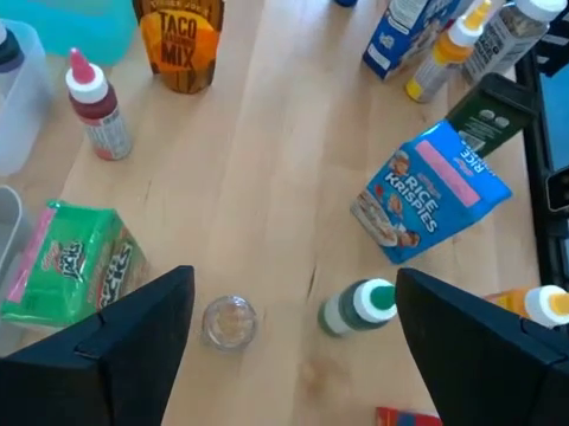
### Sweeping the red-capped bottle located at (90, 88) closer to the green-lidded jar: fingers go on which side of the red-capped bottle located at (90, 88), right or left, in the camera view?
left

### If a scanner moves across this frame left to right, which of the brown taco-mix packet located at (179, 23) or the green-lidded jar gets scanned earlier?
the brown taco-mix packet

### The brown taco-mix packet located at (179, 23) sits toward which compass direction, east or west, if this photo was taken with the camera level and looking south?
east

### Which side of the frame, right or left, holds the red-capped bottle located at (90, 88)?
left

